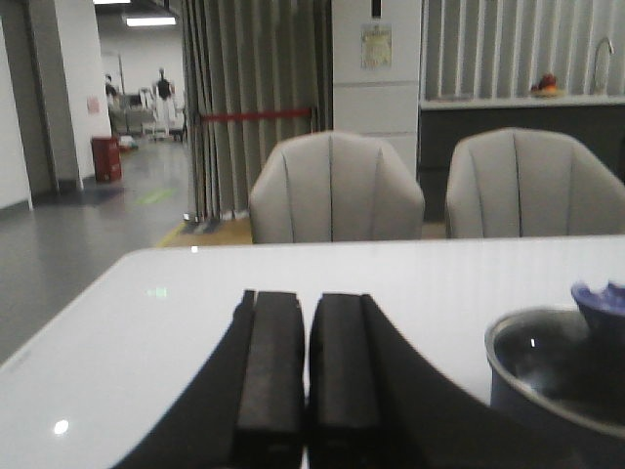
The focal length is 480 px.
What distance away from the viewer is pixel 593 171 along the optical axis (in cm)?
122.3

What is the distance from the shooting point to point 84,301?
0.642 meters

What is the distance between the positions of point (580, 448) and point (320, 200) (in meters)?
1.037

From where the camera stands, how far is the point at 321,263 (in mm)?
809

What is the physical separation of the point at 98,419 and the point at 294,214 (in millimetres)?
871

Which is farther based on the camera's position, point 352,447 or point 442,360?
point 442,360

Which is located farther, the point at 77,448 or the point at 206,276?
the point at 206,276

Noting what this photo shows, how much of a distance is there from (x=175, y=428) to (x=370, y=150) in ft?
4.149

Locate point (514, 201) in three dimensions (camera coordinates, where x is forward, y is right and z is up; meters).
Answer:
(1.293, 0.539, 0.030)

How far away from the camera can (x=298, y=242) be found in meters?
1.288

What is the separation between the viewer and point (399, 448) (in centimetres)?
6.7

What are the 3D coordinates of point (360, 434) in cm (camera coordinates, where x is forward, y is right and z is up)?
(7.5, 0.7, -3.4)

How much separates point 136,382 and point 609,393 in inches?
16.32

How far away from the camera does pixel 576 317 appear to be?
0.398 meters

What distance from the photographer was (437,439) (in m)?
0.062

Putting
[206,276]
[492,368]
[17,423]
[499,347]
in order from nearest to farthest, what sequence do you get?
[492,368], [499,347], [17,423], [206,276]

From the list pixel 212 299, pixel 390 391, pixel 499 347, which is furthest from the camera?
pixel 212 299

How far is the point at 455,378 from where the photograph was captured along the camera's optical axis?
0.477 m

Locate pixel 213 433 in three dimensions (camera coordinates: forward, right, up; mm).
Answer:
(65, -13, -29)

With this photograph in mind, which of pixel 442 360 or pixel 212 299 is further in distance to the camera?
pixel 212 299

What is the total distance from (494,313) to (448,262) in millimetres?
190

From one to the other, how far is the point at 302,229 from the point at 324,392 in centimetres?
120.6

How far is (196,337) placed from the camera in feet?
1.868
